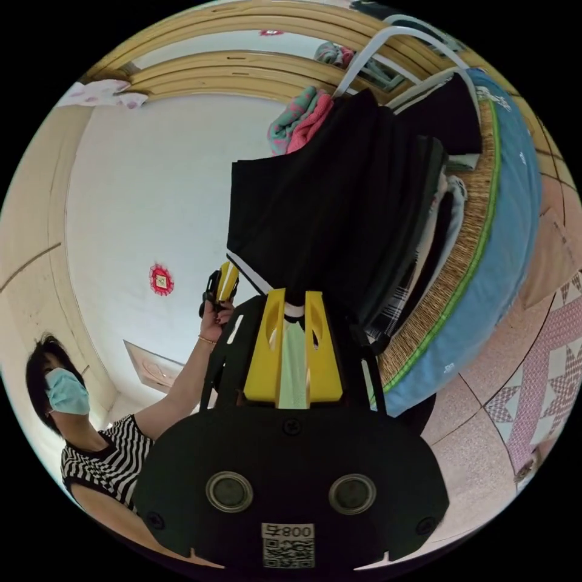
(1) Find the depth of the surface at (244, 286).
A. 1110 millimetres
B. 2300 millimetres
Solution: A
